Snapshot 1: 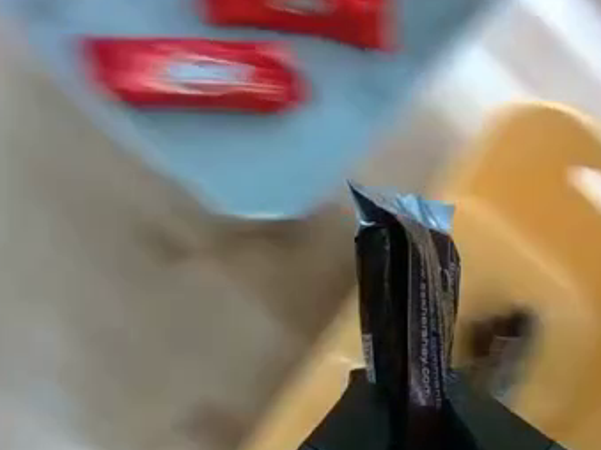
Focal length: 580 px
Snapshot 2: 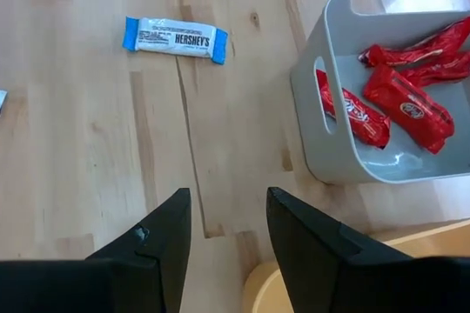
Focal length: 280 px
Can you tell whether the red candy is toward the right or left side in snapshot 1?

left

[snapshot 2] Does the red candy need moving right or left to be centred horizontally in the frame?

left

